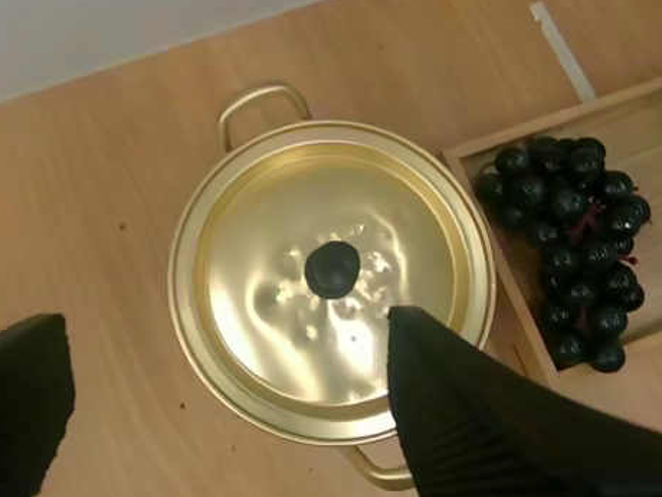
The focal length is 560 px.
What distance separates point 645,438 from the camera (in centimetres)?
6.7

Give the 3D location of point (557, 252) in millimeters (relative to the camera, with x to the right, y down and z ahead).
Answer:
(130, 2, 333)

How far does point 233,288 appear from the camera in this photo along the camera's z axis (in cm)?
29.5

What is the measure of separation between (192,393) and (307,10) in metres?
0.28

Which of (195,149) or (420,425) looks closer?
(420,425)

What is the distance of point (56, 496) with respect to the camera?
0.33 m

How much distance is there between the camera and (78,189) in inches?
14.41

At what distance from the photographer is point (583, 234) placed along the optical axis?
1.136 ft

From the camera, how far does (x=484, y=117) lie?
0.41m

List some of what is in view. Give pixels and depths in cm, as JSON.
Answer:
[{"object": "pot lid", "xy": [284, 208], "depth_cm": 30.4}]

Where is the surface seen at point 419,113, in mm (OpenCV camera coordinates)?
(63, -97, 401)

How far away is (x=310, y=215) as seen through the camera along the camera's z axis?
30.3 cm

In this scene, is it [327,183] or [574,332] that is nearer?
[327,183]

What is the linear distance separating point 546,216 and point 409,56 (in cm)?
15.6

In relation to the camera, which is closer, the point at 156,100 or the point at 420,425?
the point at 420,425

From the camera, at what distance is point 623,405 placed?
14.64 inches

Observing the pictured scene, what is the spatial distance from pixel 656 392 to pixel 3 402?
392 mm

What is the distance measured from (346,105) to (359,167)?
0.331 ft
